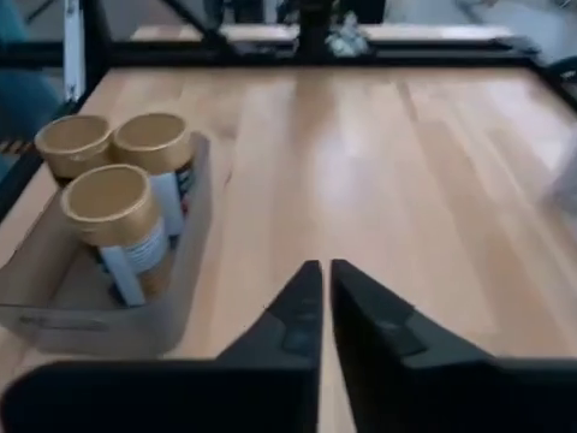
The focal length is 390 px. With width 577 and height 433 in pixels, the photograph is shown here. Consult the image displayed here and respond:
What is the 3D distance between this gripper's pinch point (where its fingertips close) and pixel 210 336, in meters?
0.23

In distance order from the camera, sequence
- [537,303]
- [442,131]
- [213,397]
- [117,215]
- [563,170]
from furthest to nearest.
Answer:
[442,131] > [563,170] > [537,303] > [117,215] > [213,397]

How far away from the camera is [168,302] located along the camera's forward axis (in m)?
0.27

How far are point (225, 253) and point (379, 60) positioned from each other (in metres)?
0.46

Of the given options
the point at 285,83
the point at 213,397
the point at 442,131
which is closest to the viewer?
the point at 213,397

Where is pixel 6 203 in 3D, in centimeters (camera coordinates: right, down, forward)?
(-30.7, -1.4, 41.8)

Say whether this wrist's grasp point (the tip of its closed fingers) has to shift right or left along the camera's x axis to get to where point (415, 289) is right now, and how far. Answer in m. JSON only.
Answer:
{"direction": "right", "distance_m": 0.104}

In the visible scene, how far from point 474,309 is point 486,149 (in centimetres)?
25.2

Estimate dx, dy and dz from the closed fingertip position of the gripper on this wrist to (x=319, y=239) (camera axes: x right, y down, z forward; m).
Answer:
(0.021, 0.005, 0.279)

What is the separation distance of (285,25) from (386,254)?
0.57 metres

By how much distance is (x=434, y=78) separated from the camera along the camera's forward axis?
2.093 ft

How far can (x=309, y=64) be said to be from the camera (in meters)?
0.66

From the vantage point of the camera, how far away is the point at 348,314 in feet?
0.28

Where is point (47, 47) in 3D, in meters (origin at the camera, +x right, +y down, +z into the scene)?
(-0.431, -0.302, 0.684)

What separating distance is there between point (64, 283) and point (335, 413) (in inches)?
10.08

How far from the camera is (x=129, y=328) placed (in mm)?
260

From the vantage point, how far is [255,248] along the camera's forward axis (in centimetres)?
38.0

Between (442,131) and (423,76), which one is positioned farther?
(423,76)

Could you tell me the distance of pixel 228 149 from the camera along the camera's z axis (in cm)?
49.4

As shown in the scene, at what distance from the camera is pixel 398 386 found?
61mm

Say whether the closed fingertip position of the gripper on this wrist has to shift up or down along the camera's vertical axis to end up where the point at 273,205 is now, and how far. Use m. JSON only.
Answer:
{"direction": "up", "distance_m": 0.030}

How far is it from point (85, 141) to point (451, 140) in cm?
43.1

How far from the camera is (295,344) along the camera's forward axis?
6.2cm

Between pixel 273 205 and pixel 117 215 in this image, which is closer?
pixel 117 215

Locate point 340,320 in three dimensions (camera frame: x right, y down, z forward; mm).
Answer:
(12, 25, 93)

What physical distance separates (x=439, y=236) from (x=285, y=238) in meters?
0.15
